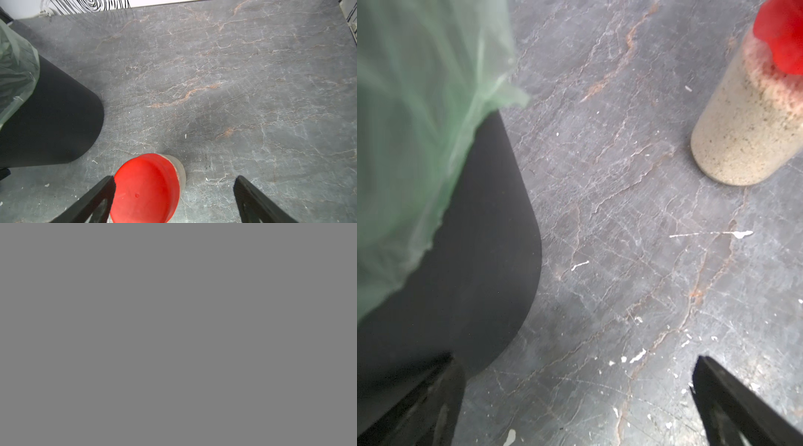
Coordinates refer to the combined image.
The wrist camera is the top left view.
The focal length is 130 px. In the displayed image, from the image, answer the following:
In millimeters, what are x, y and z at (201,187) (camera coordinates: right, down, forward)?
(49, 130, 225)

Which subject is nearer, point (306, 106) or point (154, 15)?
point (306, 106)

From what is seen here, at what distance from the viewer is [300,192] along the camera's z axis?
0.201 m

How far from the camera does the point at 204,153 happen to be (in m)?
0.242

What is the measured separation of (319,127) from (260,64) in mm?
154

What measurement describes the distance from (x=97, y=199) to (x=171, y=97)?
0.774 ft

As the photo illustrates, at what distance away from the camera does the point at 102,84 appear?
0.339 m

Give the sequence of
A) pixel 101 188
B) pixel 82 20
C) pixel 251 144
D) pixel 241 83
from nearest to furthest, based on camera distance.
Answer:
pixel 101 188 < pixel 251 144 < pixel 241 83 < pixel 82 20

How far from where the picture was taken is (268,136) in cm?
23.3

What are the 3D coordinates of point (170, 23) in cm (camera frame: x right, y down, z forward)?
(-1.2, -24.1, 36.9)

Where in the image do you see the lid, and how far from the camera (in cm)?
(144, 189), 11.8 cm

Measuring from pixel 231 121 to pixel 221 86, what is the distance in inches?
3.04

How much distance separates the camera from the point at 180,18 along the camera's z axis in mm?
369

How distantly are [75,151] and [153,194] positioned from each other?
0.768 ft

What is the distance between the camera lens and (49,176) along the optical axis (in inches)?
11.02

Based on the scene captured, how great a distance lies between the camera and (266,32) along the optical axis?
30.5cm

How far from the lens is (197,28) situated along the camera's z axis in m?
0.345

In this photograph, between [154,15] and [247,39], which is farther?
[154,15]
